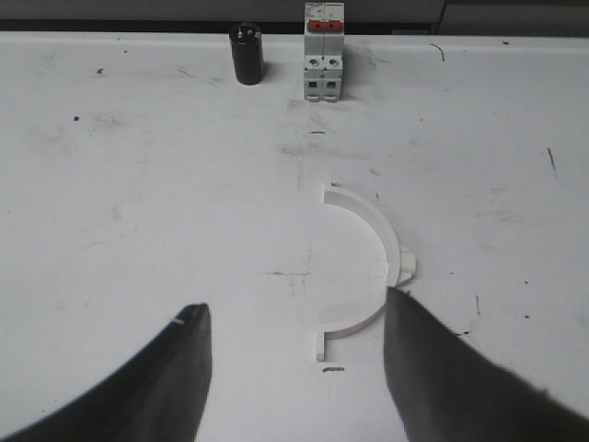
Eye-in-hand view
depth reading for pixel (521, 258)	14.2 inches.
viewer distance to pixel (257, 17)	19.6 inches.
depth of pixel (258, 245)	14.6 inches.
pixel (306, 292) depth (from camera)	13.8 inches.
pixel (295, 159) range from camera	16.3 inches.
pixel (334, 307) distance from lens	13.5 inches.
